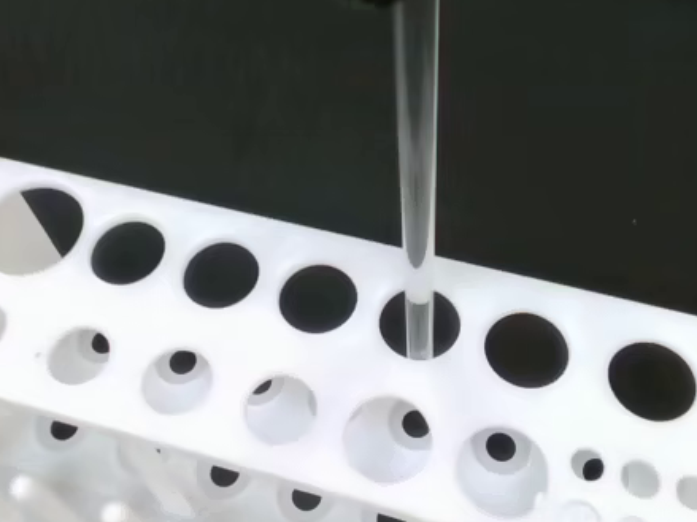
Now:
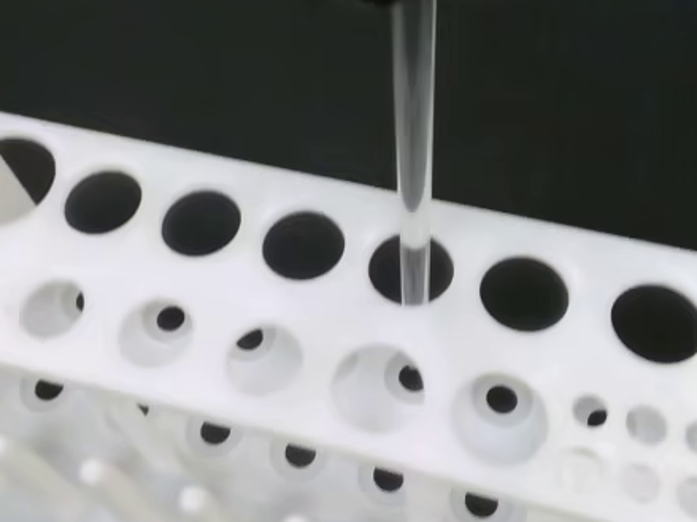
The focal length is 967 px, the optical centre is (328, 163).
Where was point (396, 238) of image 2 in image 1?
[403, 293]
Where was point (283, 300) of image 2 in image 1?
[298, 351]
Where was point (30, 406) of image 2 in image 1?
[47, 446]
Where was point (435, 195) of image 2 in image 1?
[439, 252]
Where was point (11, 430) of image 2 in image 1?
[31, 470]
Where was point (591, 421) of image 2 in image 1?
[587, 474]
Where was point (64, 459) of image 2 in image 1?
[79, 498]
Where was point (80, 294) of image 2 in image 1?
[105, 341]
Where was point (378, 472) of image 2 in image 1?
[381, 517]
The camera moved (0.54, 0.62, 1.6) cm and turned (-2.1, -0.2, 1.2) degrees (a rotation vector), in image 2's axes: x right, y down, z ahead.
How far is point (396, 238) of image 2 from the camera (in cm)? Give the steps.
In image 1: (403, 293)
Lens distortion: small
Without the rotation = (403, 293) rotated by (2.1, 0.2, -1.2) degrees = (408, 255)
Parallax in y = 255 - 238 = 17 px
Pixels from centre = 255 - 163 = 92 px
Depth = (focal length · move down - pixels from centre · move ahead) / parallax = (967 · 0.62 - 92 · 1.6) / 17 = (599.54 - 147.2) / 17 = 452.34 / 17 = 26.6 cm
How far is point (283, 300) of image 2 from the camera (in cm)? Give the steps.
In image 1: (298, 351)
Lens distortion: small
Without the rotation = (298, 351) rotated by (2.1, 0.2, -1.2) degrees = (305, 315)
Parallax in x = 305 - 283 = 22 px
Pixels from centre = 305 - 328 = -23 px
Depth = (focal length · move right - pixels from centre · move ahead) / parallax = (967 · 0.54 - (-23) · 1.6) / 22 = (522.18 - (-36.8)) / 22 = 558.98 / 22 = 25.4 cm
